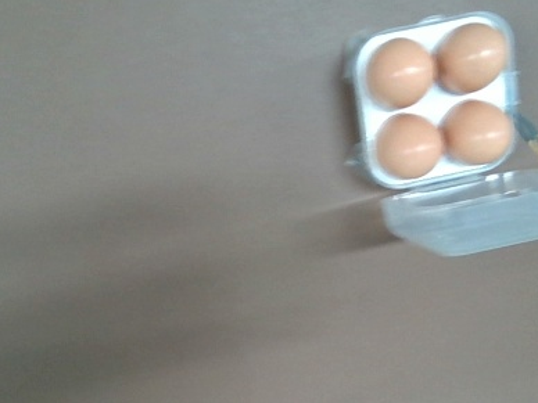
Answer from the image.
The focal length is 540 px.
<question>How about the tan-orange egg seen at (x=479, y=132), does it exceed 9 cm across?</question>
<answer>Nope</answer>
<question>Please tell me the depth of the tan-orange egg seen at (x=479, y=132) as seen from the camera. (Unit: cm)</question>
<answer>It's about 33.2 cm away.</answer>
